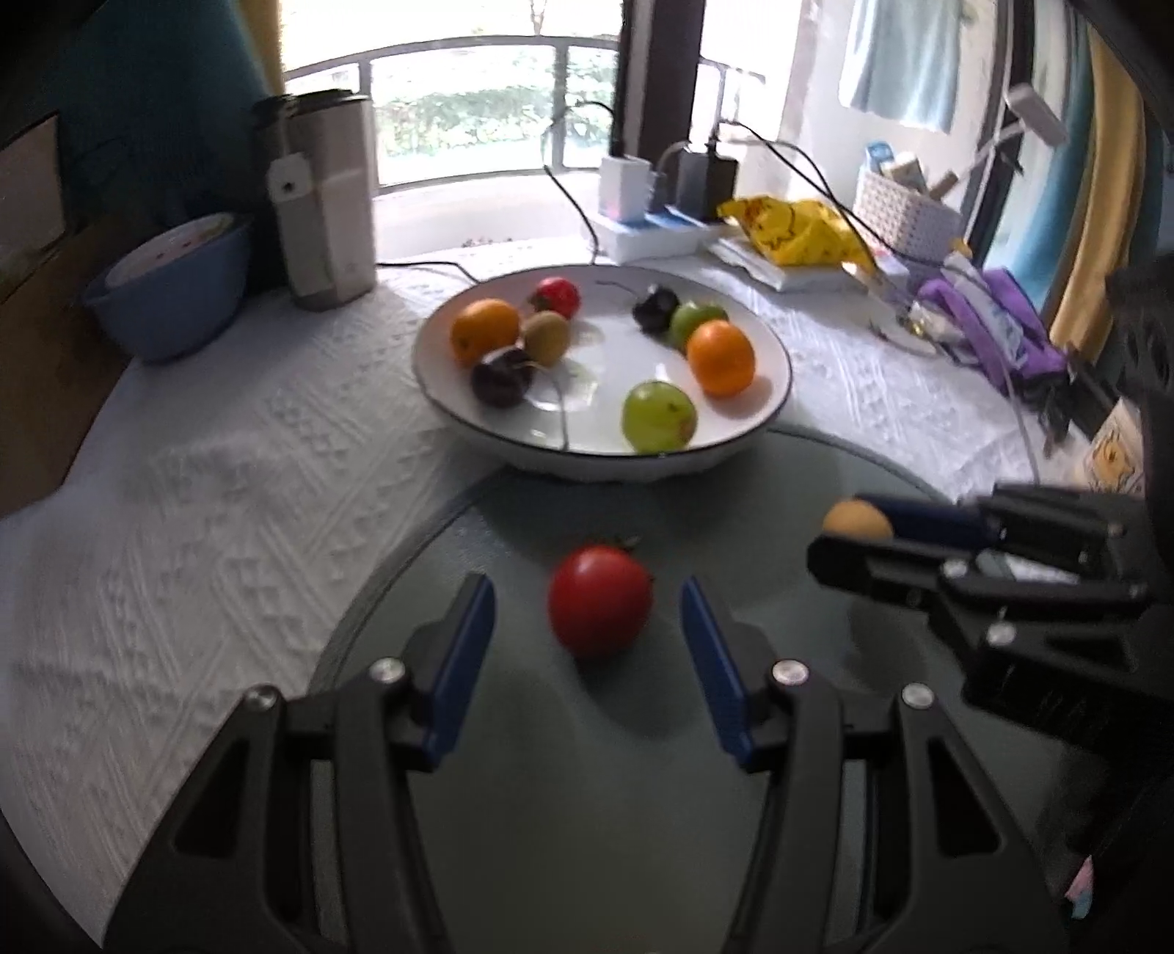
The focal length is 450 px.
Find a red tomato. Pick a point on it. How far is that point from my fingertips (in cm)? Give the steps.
Where the fingertips would meet: at (581, 591), depth ~ 13.1 cm
Red tomato: at (600, 599), depth ~ 11.6 cm
Ahead = object depth - fingertip depth = 11.6 - 13.1 = -1.5 cm
Right of the fingertips ~ 0.5 cm
Down from the fingertips ~ -0.1 cm
Distance = sqrt(ahead**2 + right**2 + down**2) = sqrt((-1.5)**2 + 0.5**2 + (-0.1)**2) = 1.6 cm
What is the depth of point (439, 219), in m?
1.466
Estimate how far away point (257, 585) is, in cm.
13.4
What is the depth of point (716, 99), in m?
1.431
